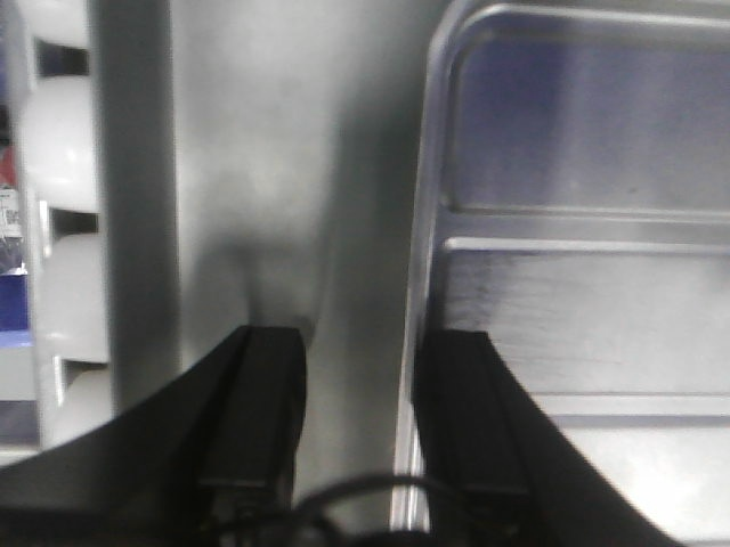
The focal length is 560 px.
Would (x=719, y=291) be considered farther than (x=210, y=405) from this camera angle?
Yes

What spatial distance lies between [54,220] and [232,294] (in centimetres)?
4.0

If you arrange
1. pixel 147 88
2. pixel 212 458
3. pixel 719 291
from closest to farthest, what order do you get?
pixel 212 458 < pixel 147 88 < pixel 719 291

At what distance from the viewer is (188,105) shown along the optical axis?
11.7 centimetres

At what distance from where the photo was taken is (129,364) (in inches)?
4.45

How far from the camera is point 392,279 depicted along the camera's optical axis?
13.0 centimetres

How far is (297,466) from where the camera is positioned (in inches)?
5.50

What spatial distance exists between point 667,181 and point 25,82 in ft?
0.42

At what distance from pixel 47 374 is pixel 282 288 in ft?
0.17

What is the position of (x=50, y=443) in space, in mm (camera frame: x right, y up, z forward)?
(-60, -39, 114)

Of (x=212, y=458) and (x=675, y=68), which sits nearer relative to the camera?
(x=212, y=458)

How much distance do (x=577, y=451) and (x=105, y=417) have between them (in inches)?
3.45

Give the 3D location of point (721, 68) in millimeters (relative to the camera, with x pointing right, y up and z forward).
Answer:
(76, 37, 116)

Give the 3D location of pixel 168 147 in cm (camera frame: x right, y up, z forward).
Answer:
(-3.8, 2.1, 11.7)

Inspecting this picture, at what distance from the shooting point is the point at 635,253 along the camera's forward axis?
0.425ft

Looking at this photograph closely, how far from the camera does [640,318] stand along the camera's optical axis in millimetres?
135

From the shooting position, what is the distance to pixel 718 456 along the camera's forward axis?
5.68 inches

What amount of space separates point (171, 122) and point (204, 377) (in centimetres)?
5.5

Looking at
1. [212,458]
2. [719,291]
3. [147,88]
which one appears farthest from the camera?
[719,291]

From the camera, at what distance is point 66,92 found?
0.10 meters

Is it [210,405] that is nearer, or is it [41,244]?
[210,405]

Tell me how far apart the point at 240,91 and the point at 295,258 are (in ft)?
0.12

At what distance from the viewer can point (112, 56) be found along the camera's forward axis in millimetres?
94
